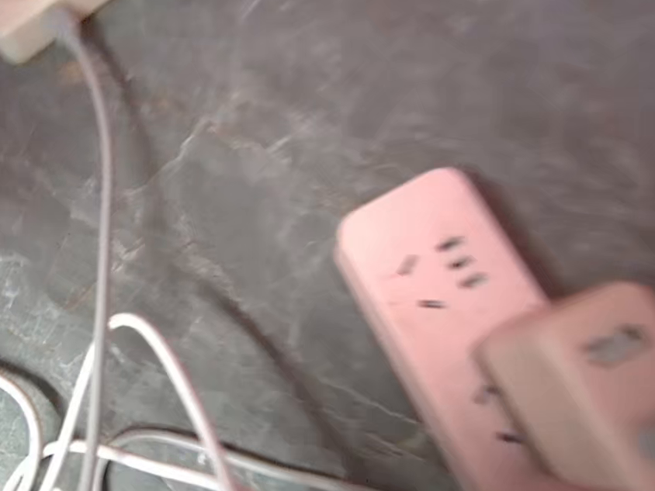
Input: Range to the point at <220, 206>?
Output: Maybe 20.8 cm.
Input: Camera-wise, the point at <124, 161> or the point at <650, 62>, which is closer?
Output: Pretty sure it's the point at <124, 161>.
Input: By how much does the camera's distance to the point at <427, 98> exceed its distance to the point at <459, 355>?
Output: Estimated 5.7 cm.
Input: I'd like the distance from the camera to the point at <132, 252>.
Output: The point at <132, 252> sits about 19.8 cm away.
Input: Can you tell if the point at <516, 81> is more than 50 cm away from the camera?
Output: No
